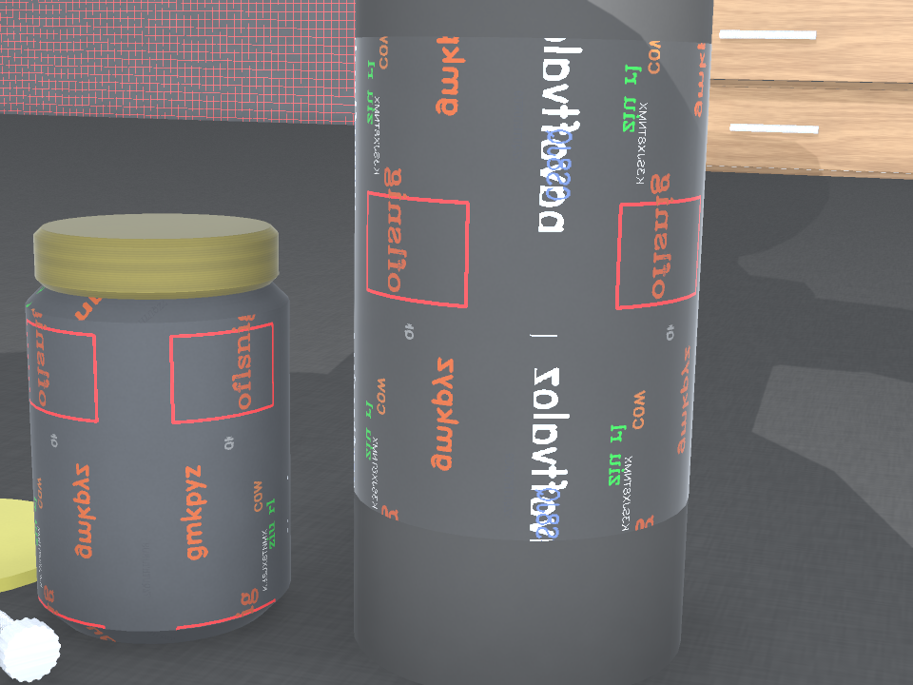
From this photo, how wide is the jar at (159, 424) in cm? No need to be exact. 7
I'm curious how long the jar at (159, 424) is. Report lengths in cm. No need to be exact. 11
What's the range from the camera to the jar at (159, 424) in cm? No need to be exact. 35
